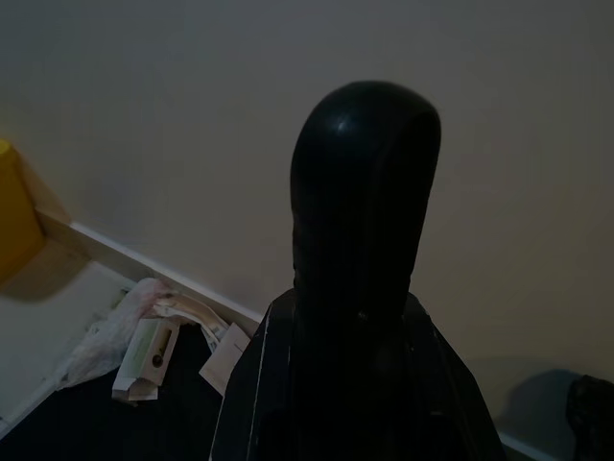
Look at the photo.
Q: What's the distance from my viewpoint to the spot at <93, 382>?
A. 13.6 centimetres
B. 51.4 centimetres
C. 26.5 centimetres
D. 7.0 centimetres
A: B
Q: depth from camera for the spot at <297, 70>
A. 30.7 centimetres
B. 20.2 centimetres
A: A
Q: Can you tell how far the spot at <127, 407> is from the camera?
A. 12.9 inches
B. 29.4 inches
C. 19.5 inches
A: C
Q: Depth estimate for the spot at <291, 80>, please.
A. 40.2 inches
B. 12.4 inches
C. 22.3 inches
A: B
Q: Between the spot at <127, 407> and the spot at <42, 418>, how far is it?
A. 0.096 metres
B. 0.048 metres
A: A
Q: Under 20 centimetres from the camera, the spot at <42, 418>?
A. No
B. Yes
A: A
